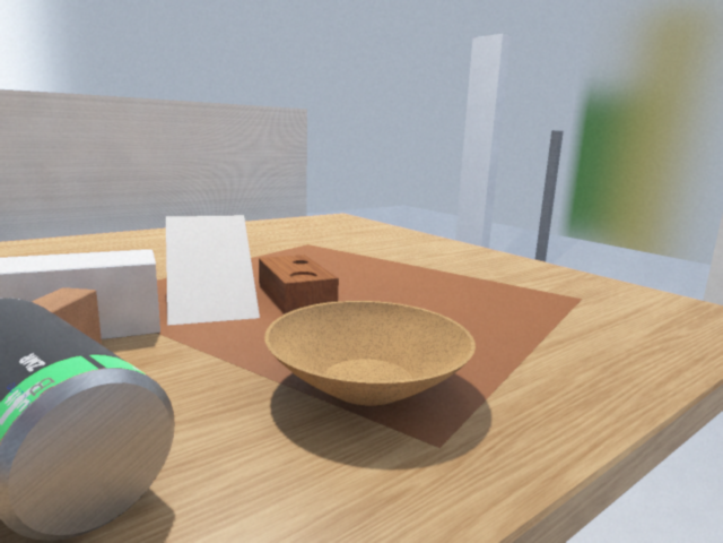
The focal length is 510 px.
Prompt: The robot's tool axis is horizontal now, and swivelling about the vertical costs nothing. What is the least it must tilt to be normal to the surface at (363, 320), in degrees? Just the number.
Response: 46

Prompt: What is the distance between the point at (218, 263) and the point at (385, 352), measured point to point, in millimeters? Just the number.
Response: 191

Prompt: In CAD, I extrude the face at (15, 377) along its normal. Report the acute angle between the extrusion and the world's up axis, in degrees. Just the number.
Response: 30

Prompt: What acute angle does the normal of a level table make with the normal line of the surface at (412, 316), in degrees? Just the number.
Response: 52

